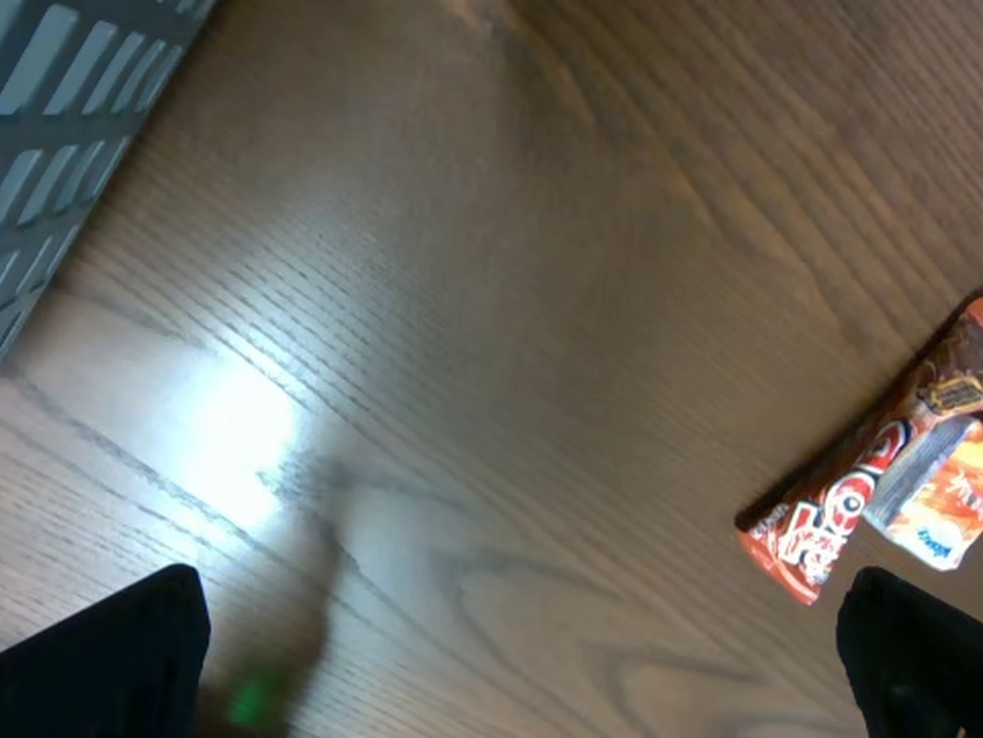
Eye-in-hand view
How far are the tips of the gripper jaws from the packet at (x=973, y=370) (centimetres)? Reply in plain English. The gap from the gripper tips to the packet at (x=973, y=370) is around 32.0 centimetres.
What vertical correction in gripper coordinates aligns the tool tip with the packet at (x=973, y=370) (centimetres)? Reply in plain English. In the gripper's own frame, the vertical correction needed to align with the packet at (x=973, y=370) is 7.0 centimetres down.
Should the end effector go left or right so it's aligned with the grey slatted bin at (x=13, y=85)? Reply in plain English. Horizontally, the grey slatted bin at (x=13, y=85) is offset from the gripper to the left.
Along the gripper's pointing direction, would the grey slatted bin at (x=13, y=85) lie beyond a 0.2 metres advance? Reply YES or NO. NO
